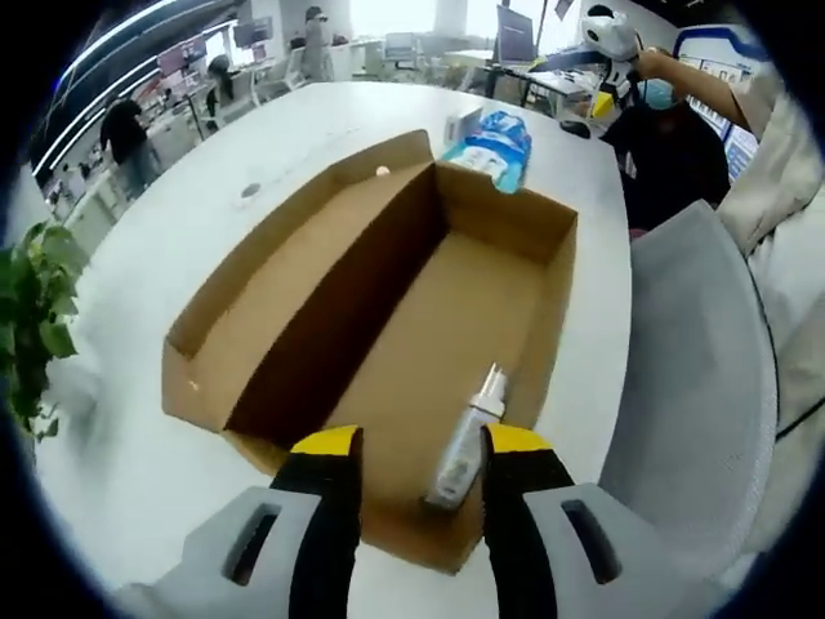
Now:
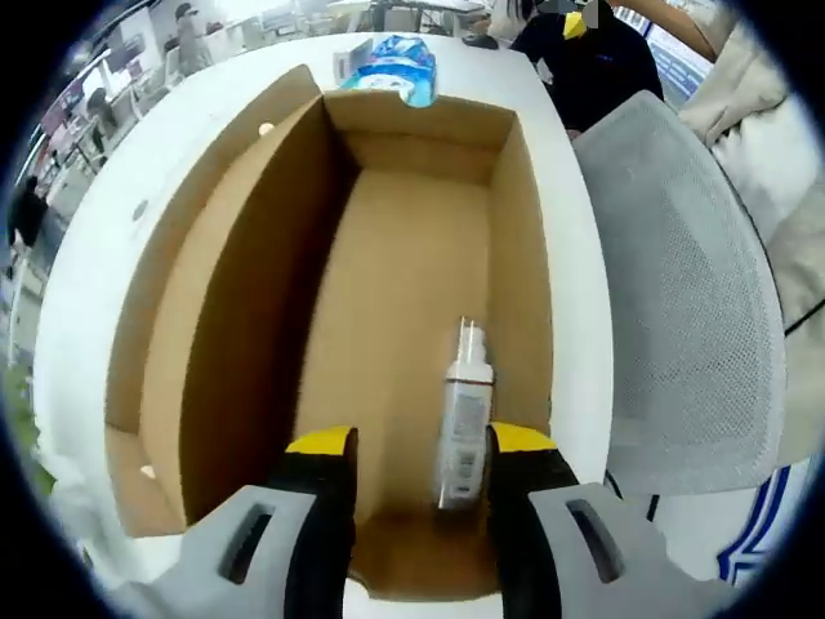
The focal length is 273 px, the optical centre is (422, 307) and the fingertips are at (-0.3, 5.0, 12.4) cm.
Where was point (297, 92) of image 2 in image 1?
[413, 151]
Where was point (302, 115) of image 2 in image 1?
[414, 176]
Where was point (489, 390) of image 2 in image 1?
[497, 421]
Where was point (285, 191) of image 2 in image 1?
[389, 231]
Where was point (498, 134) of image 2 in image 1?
[561, 228]
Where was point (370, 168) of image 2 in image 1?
[456, 229]
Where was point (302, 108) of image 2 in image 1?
[415, 168]
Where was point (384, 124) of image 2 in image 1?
[475, 199]
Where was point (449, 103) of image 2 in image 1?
[528, 195]
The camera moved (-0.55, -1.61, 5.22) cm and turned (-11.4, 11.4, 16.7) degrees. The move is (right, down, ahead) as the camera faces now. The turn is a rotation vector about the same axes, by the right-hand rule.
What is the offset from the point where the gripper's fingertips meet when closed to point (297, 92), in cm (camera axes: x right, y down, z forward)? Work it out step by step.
In image 1: (413, 151)
Lens distortion: too large to triangulate
Estimated depth ≈ 15.4 cm
Right of the camera ≈ -10.4 cm
Down from the camera ≈ -17.7 cm
From the fingertips = (right, down, depth) − fingertips = (-10.4, -17.7, 15.4) − (-0.3, 5.0, 12.4) = (-10.1, -22.7, 3.0) cm
Between the fingers? no
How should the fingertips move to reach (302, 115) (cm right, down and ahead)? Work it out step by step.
In image 1: (414, 176)
Lens distortion: too large to triangulate
Estimated depth ≈ 14.1 cm
Right of the camera ≈ -8.4 cm
Down from the camera ≈ -13.3 cm
From the fingertips = (right, down, depth) − fingertips = (-8.4, -13.3, 14.1) − (-0.3, 5.0, 12.4) = (-8.1, -18.3, 1.7) cm
Between the fingers? no
